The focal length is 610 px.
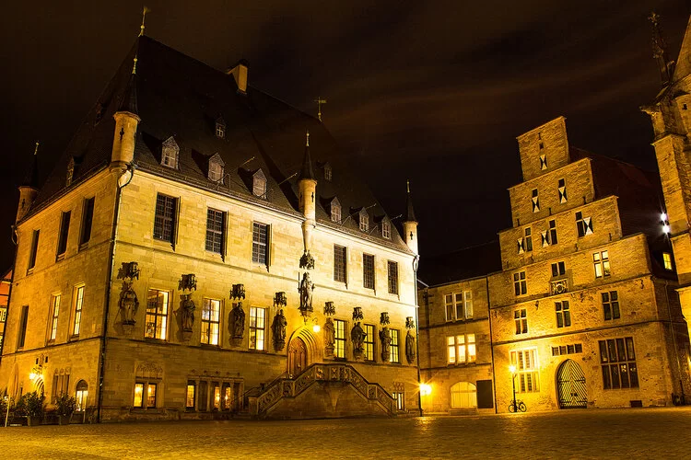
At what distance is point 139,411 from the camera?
21281 mm

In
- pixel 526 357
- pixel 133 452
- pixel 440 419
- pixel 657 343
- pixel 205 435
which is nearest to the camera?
pixel 133 452

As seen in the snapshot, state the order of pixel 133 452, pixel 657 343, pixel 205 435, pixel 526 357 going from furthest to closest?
pixel 526 357 → pixel 657 343 → pixel 205 435 → pixel 133 452

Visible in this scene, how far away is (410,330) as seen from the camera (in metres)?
33.8

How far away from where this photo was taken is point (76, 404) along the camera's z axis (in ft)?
70.6

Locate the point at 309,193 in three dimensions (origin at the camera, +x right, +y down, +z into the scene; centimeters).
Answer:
(-177, -177, 2950)

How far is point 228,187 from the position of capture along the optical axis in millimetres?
26562

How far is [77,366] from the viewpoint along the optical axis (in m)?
22.0

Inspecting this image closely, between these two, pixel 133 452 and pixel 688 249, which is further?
pixel 688 249

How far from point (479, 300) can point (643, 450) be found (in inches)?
1123

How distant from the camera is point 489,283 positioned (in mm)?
35375

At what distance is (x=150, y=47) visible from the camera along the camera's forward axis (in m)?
29.4

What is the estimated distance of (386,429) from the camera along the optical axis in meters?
14.1

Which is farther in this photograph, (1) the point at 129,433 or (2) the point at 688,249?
(2) the point at 688,249

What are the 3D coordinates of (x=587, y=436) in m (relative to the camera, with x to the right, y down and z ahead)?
(3.99, 3.41, 10.00)

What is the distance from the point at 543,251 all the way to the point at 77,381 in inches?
919

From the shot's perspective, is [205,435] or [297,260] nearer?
[205,435]

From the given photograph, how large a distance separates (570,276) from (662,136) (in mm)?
8096

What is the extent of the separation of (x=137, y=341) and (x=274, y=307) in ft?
22.0

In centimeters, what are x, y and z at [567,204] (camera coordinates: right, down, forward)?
(1164, -133, 3188)

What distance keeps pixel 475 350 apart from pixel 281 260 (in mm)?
14098

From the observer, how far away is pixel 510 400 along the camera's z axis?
32.5 m

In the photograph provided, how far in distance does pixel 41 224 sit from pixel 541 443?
2580cm
